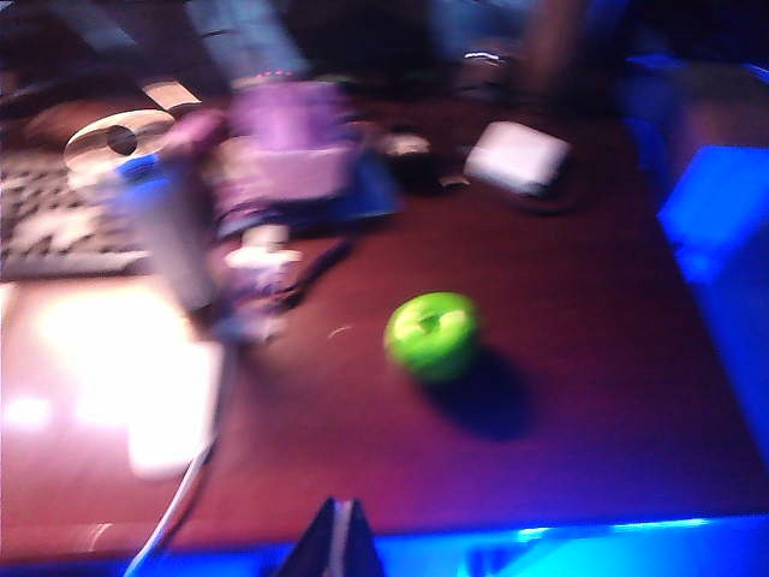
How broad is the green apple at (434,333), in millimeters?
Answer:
Approximately 82 millimeters.
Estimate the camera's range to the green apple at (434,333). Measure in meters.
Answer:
0.47 meters.
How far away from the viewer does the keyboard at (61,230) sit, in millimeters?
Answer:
Depth: 587 millimeters.
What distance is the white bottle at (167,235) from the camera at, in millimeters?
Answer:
Estimated at 468 millimeters.
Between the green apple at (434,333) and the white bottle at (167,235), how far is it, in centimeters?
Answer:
My estimate is 24 centimeters.
